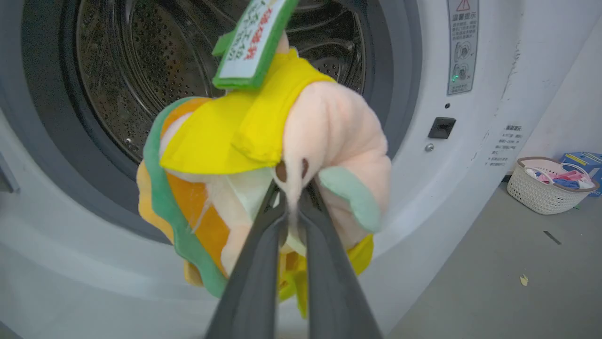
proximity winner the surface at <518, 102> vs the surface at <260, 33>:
surface at <260, 33>
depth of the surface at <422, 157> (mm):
243
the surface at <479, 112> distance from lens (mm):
214
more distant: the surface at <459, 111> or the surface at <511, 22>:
surface at <459, 111>
